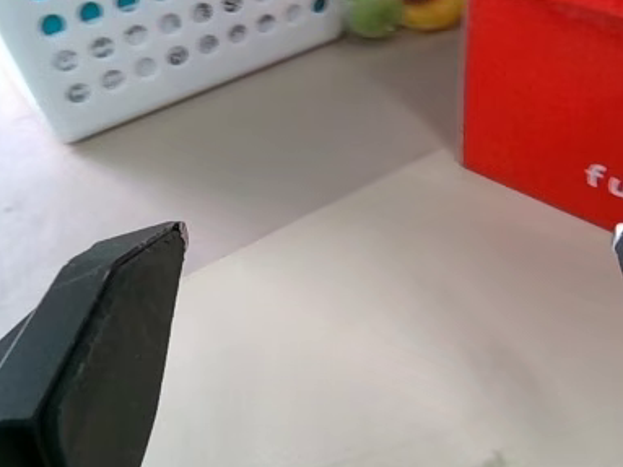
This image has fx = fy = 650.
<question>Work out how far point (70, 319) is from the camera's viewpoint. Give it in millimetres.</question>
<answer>71</answer>
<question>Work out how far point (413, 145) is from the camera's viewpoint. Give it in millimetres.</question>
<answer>249</answer>
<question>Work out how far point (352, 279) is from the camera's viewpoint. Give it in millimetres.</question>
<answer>203</answer>
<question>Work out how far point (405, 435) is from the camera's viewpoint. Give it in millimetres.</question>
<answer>161</answer>
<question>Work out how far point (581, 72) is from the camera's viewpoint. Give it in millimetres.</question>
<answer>182</answer>
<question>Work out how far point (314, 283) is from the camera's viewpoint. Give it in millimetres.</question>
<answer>203</answer>
